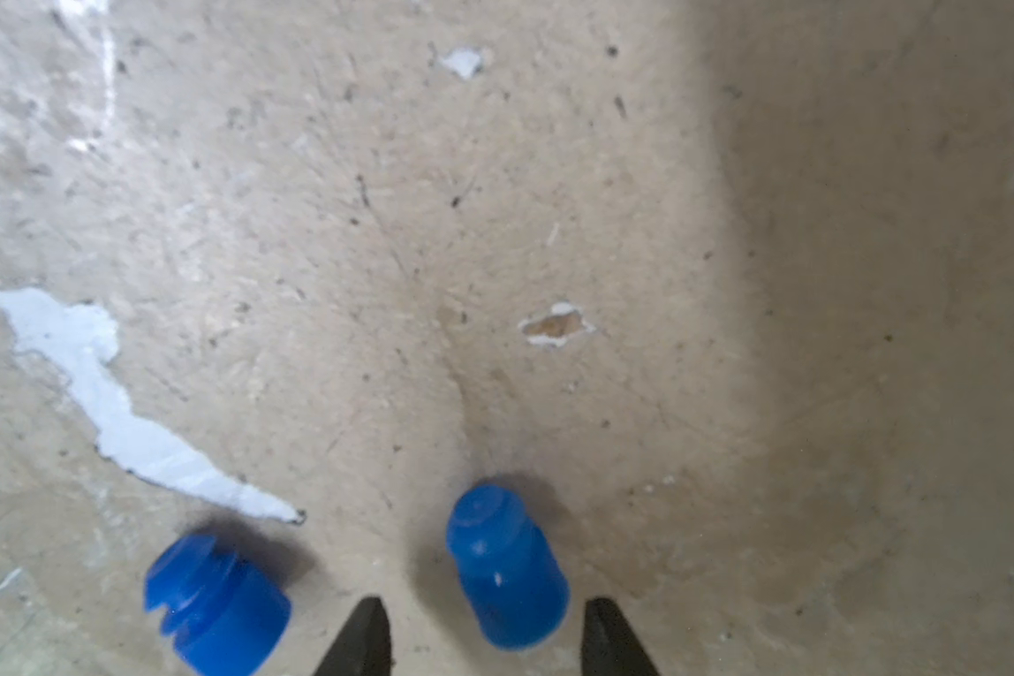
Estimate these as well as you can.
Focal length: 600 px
Please report the distance between the lens and the blue stopper near (514, 581). I need it in centimeters. No need to be exact. -> Around 9 cm.
